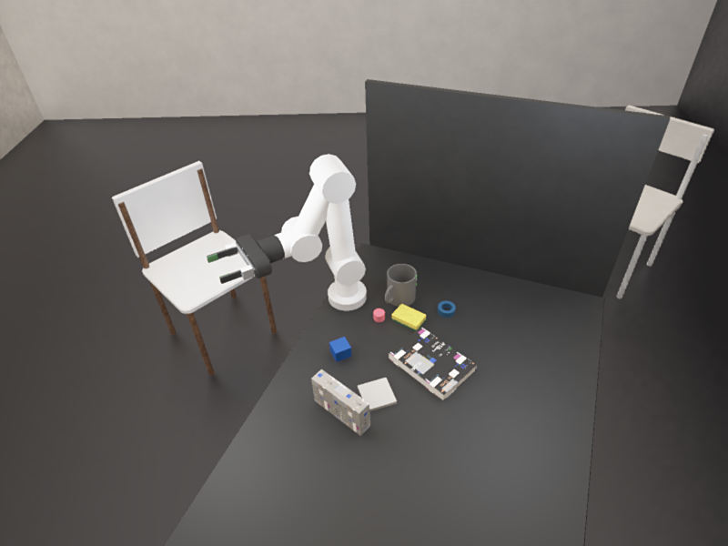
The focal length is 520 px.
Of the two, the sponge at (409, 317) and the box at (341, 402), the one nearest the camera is the box.
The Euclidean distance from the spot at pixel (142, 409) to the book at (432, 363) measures 1.60m.
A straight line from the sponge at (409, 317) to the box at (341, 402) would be 0.39m long.
